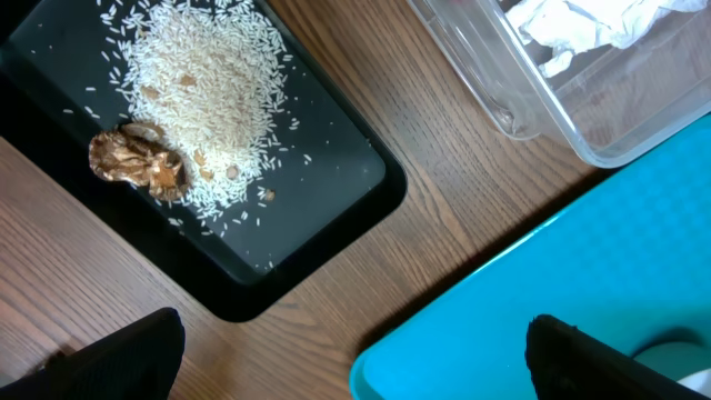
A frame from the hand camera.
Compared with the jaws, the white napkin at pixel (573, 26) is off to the right.
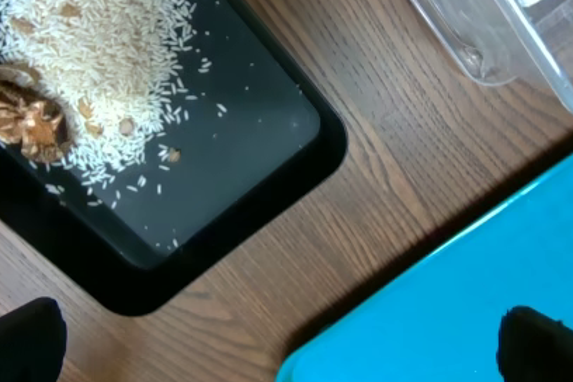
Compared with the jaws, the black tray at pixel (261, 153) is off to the left.
